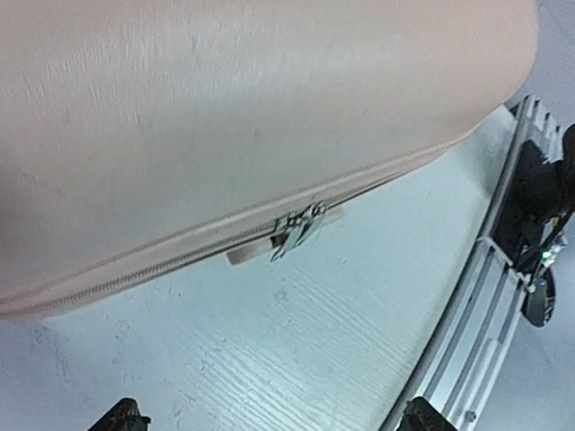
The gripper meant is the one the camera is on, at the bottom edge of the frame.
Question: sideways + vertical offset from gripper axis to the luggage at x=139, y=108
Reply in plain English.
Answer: Aligning the claw with the luggage at x=139, y=108 in the end effector's frame takes 3.6 cm to the left and 7.0 cm up.

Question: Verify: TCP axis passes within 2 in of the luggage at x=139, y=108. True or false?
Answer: false

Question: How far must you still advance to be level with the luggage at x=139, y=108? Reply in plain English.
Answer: Only counting the approach direction, the luggage at x=139, y=108 is forward of the fingertip plane by 4.3 cm.

